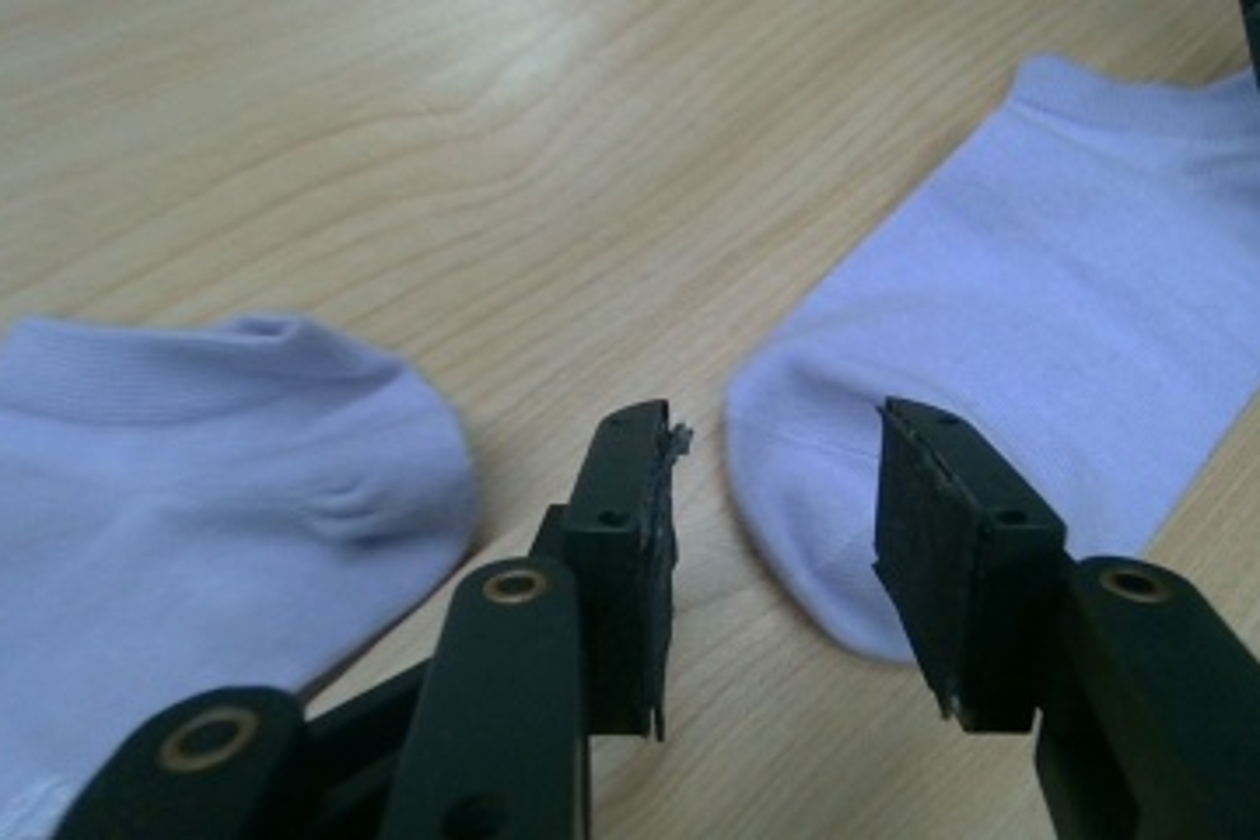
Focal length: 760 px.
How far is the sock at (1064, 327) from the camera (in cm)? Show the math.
Actual span ≈ 8.4 cm
Edge pixels: (918, 189), (1205, 461)
Apparent span = √((1205 - 918)² + (461 - 189)²) = 395 px
Distance = focal length · actual span / apparent span = 760 · 8.4 / 395 = 16.2 cm
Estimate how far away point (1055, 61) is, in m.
0.199
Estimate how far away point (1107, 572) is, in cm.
7.0
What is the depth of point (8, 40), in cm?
17.8
